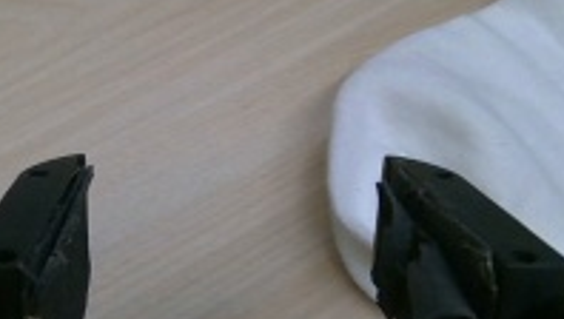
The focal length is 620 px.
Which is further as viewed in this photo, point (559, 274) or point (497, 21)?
point (497, 21)

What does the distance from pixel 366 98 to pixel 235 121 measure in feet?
0.114

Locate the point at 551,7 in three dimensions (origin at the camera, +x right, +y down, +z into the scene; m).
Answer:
(0.082, -0.047, 0.208)

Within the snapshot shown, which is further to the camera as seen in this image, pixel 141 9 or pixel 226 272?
pixel 141 9

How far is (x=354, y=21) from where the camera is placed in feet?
0.669

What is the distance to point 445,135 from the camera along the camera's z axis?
0.535 feet

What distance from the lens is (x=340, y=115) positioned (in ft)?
0.532

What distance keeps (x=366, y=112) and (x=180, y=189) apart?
0.051 m

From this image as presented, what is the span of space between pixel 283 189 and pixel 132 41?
2.44 inches

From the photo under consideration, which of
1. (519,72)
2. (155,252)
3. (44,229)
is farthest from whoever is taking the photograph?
(519,72)

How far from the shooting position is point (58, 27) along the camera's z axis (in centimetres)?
17.1

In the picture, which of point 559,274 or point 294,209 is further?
point 294,209

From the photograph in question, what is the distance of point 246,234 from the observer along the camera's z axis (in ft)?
0.499

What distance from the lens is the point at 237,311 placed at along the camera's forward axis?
0.141 metres

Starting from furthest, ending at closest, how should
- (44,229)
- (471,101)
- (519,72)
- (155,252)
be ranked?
(519,72)
(471,101)
(155,252)
(44,229)

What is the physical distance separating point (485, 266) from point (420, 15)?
5.91 inches

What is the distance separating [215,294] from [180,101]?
56mm

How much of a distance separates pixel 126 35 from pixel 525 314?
0.445 ft

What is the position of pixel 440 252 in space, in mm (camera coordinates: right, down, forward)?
(21, 13, 88)

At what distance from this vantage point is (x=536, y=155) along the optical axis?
0.566 feet

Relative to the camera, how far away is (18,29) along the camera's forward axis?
0.167m

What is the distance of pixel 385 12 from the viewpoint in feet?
0.689

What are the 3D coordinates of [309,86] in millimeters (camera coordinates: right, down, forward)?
(7, -21, 184)
